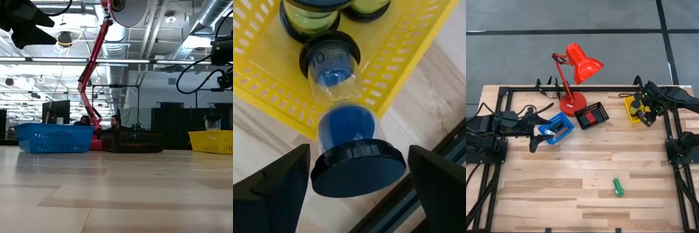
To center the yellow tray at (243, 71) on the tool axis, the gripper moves 77 millimetres to the left and 35 millimetres up.
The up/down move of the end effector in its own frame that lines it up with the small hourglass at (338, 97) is 23 millimetres up.
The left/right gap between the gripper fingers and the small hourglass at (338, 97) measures 11 millimetres to the left.
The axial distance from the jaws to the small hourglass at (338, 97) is 24 millimetres.
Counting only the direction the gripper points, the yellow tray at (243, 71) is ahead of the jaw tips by 49 millimetres.
